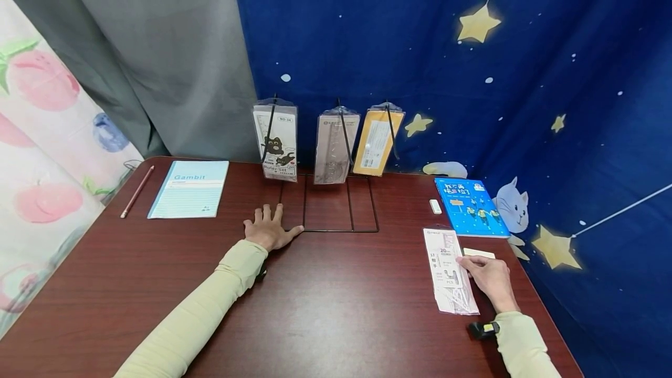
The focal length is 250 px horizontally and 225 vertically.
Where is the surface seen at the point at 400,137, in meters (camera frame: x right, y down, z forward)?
(0.154, -0.149, 0.656)

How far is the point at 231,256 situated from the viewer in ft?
1.390

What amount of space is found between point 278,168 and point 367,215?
10.45 inches

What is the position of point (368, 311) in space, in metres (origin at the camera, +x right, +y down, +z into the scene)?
(0.053, 0.271, 0.491)

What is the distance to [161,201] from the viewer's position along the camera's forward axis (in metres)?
0.594

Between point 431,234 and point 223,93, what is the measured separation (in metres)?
0.610

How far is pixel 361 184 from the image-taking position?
2.408 feet

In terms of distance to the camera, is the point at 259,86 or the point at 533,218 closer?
the point at 259,86

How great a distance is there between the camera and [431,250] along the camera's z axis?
60.2 centimetres

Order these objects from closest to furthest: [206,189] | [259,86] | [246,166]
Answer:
[259,86]
[206,189]
[246,166]

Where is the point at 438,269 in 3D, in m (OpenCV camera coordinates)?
(0.220, 0.206, 0.568)

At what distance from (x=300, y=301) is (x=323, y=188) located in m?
0.326

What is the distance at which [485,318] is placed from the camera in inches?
19.55

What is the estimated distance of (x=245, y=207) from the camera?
2.021ft

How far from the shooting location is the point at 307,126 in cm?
59.5

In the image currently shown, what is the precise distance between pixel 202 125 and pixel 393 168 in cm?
54.5

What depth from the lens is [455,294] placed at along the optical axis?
529mm

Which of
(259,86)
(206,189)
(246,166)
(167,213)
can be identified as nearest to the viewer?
(259,86)

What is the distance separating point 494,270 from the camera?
50.6cm

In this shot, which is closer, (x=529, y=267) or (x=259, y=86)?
(x=259, y=86)

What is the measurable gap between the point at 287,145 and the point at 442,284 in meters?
0.479

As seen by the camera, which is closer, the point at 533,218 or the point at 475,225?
the point at 533,218

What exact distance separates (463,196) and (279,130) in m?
0.559
